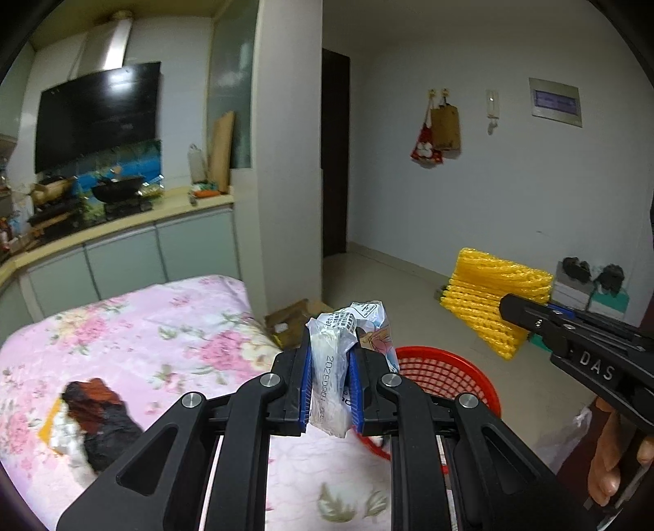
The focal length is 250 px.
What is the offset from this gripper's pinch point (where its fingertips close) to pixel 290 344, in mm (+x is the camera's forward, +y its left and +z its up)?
(919, 156, -284)

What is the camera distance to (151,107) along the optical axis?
94.1 centimetres

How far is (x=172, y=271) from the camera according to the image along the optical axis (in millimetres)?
1002

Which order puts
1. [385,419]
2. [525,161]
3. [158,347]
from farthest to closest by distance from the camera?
[525,161], [158,347], [385,419]

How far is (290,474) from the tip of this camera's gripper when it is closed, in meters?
0.152

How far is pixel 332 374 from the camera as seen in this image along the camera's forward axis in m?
0.097

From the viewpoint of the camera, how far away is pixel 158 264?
0.946 metres

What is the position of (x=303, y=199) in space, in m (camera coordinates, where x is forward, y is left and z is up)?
(1.044, 0.101, 0.306)

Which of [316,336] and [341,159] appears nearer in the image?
[316,336]

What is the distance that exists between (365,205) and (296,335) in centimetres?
161.4

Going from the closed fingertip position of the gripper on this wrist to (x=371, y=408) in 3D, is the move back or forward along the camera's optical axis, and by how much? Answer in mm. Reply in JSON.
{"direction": "back", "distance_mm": 62}

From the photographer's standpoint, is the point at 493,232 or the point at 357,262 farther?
the point at 357,262

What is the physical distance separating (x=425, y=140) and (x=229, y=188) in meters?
1.404

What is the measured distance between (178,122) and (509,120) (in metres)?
2.135

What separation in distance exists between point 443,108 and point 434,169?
1.630 feet

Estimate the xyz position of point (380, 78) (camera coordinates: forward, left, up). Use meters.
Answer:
(1.686, -0.471, 1.682)

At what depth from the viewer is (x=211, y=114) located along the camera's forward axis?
117.3 cm

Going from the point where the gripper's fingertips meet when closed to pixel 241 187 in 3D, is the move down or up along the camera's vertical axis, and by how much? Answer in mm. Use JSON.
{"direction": "up", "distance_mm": 393}

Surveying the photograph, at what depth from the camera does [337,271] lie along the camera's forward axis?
2.155m

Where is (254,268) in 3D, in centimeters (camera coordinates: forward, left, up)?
(110.6, 32.5, 1.0)

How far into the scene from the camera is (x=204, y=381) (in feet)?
0.842

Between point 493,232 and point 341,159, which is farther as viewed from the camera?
point 341,159

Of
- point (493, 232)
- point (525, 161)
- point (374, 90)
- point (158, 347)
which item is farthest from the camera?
point (374, 90)

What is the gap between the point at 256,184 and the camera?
2.920ft

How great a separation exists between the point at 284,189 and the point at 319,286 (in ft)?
1.747

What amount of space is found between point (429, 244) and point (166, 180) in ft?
6.513

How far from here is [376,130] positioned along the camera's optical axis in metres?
1.931
